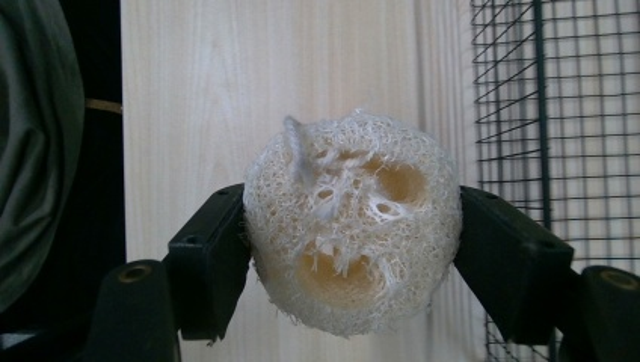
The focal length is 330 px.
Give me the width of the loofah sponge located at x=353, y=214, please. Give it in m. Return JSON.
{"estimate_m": 0.049}
